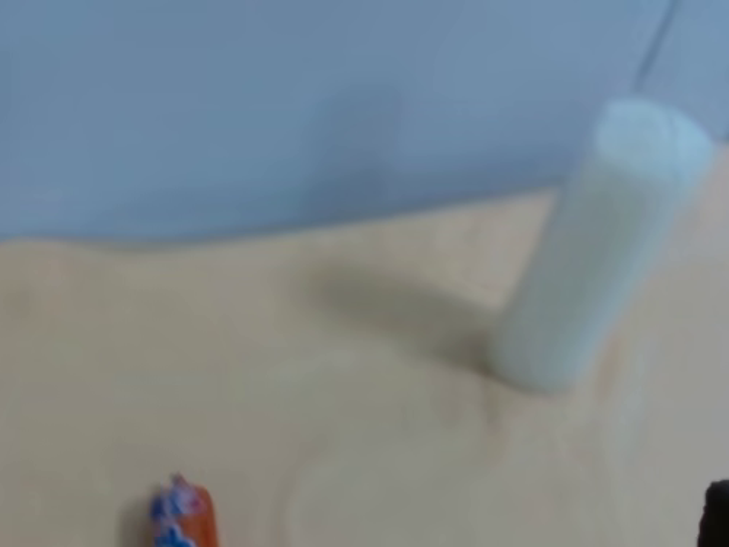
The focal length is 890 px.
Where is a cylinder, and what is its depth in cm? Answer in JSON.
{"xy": [645, 164], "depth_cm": 33.9}
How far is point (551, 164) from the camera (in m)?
0.583
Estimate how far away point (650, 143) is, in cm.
34.3
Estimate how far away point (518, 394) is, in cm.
44.4
